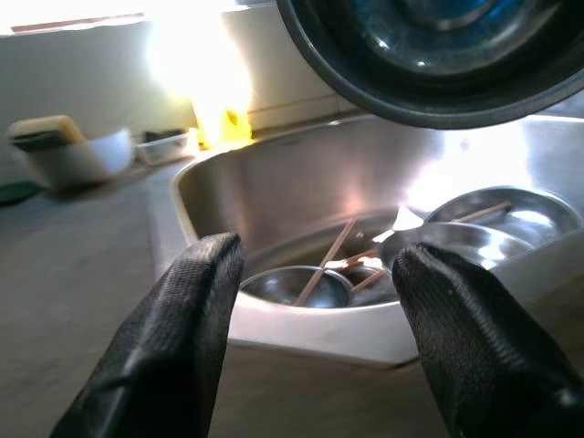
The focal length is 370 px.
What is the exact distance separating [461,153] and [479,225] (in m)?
0.138

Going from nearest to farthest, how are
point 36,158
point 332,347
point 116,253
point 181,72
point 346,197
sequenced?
1. point 332,347
2. point 116,253
3. point 36,158
4. point 181,72
5. point 346,197

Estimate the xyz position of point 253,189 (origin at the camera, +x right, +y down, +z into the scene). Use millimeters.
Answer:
(-67, -49, 594)

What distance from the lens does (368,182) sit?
0.667m

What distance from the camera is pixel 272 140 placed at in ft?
1.988

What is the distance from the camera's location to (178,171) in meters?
0.483

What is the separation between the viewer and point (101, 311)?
0.205 m

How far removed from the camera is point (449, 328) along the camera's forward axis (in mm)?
73

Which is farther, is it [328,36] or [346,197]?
[346,197]

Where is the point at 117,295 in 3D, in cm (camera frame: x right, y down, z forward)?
(-10.5, 4.4, 21.8)

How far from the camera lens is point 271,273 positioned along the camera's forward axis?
0.487 m

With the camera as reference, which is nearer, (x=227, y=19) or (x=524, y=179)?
(x=524, y=179)

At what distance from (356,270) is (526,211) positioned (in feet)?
0.779

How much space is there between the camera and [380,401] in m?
0.125

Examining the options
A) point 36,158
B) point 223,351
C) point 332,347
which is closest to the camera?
point 223,351

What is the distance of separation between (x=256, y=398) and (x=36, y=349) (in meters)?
0.124

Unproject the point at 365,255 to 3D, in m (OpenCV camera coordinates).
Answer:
(0.107, 0.053, 0.565)

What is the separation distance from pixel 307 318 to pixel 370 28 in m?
0.131

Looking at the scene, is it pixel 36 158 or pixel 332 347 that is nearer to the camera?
pixel 332 347

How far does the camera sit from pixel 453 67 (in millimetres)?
154

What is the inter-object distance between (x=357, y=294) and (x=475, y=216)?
21.0cm

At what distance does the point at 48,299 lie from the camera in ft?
0.744

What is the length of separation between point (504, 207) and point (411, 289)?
0.488 metres
